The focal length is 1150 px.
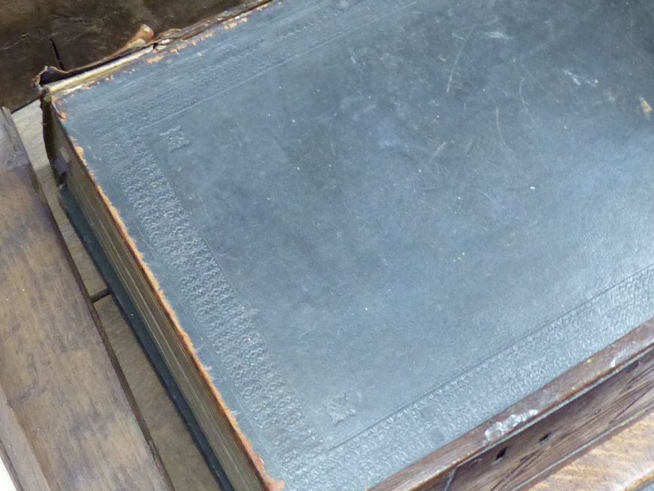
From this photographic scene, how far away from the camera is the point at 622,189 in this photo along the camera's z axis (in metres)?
0.94

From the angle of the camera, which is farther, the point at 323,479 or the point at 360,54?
the point at 360,54

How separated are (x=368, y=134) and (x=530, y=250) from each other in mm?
160

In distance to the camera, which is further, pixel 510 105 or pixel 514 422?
pixel 510 105

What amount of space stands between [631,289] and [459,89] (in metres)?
0.21

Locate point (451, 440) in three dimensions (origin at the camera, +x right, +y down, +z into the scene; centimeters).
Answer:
(8, 13, 80)

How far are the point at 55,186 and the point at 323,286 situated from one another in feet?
1.00

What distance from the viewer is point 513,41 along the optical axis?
995 millimetres

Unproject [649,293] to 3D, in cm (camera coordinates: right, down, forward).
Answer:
(25, 4, 90)

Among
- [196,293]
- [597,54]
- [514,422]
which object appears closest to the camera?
[514,422]

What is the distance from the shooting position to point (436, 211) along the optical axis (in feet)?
3.01

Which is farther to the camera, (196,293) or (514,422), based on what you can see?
(196,293)

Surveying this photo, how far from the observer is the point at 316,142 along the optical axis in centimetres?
93

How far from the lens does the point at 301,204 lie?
899mm

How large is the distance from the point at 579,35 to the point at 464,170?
6.9 inches

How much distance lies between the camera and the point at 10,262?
3.13ft

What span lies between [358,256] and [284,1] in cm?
24

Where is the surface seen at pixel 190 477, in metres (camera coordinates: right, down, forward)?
(-0.11, 0.19, 0.96)

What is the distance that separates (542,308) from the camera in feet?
2.91

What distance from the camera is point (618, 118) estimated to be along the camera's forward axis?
97 cm

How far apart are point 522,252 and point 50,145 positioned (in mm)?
393

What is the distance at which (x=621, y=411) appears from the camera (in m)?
0.95

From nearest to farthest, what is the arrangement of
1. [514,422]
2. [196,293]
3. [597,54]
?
[514,422]
[196,293]
[597,54]
